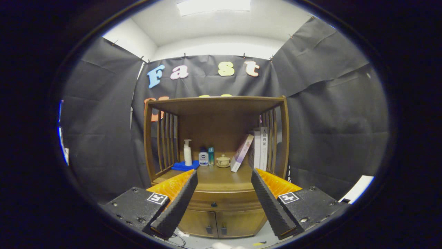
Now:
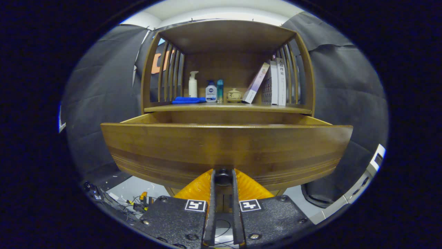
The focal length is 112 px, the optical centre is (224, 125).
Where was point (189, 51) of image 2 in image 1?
[181, 114]
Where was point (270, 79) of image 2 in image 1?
[254, 149]
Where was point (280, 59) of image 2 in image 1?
[264, 128]
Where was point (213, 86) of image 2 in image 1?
[205, 153]
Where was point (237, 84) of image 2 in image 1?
[225, 148]
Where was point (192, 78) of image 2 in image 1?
[186, 145]
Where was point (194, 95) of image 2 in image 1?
[189, 161]
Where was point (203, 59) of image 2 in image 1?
[194, 123]
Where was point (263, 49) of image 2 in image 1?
[251, 111]
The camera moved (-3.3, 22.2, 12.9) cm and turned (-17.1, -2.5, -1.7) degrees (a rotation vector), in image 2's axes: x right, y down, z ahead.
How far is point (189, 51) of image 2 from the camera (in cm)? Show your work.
Match in image 1: (181, 114)
Lens distortion: too large to triangulate
Depth ≈ 48.6 cm
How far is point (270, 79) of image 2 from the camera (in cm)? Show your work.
Match in image 1: (254, 149)
Lens distortion: too large to triangulate
Depth ≈ 42.9 cm
